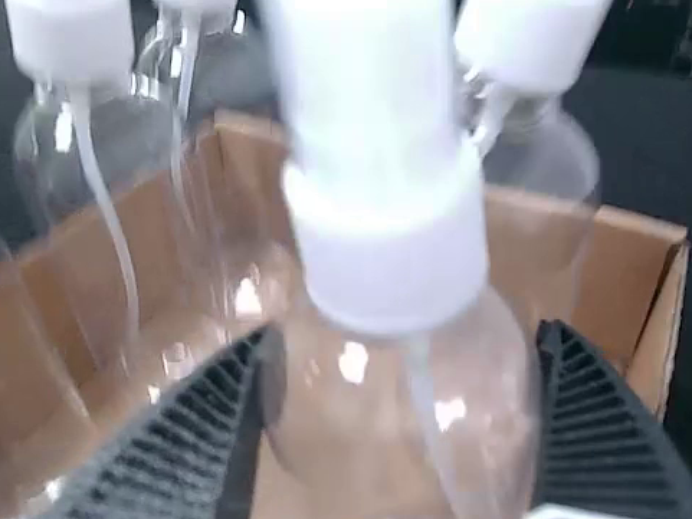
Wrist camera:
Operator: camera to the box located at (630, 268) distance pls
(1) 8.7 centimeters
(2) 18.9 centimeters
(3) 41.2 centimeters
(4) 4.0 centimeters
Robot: (2)
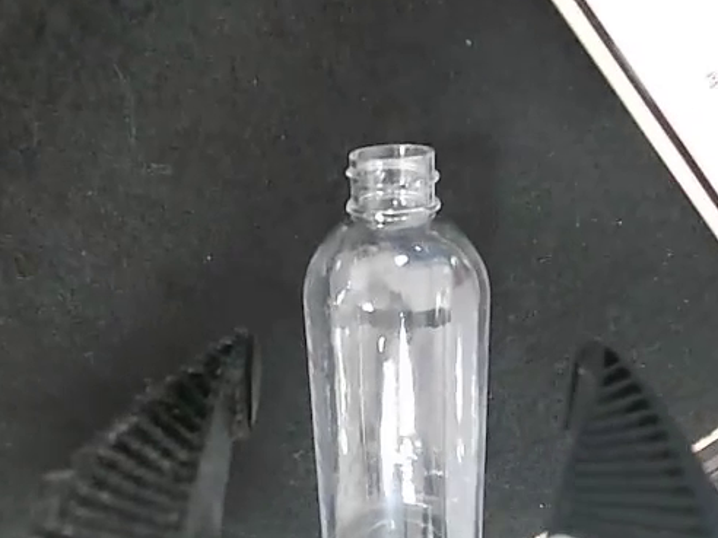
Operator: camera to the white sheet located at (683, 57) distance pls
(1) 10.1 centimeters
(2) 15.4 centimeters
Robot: (2)
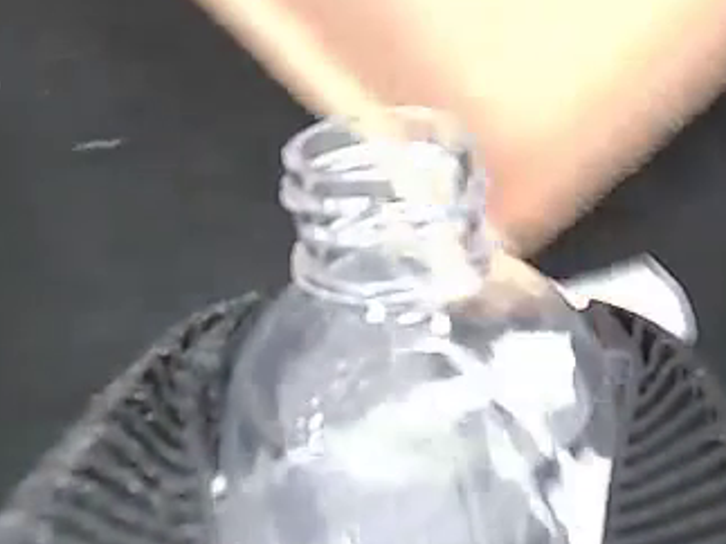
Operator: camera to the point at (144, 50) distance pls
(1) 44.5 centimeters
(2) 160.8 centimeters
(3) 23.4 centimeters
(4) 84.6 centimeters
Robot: (3)
